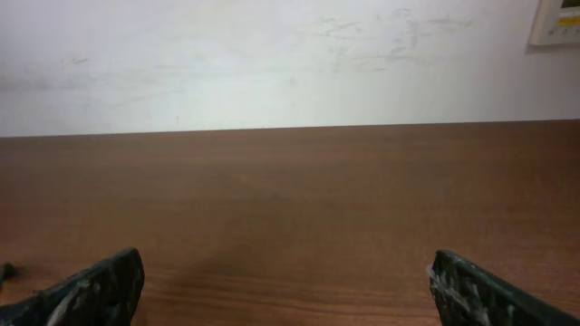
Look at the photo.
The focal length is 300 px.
The surface at (72, 119) is farther from the camera than the surface at (172, 181) by 21.1 cm.
The surface at (47, 126) is farther from the camera than the surface at (94, 162) by 14.0 cm.
The surface at (45, 202) is farther from the camera than the surface at (163, 306) by 18.3 cm.
From the viewpoint of this photo, the surface at (42, 125) is 71.9 cm away.
distance from the surface at (45, 202) to the surface at (163, 306) is roughly 33.2 cm
The distance of the surface at (42, 125) from the surface at (47, 126) is about 1.4 cm.
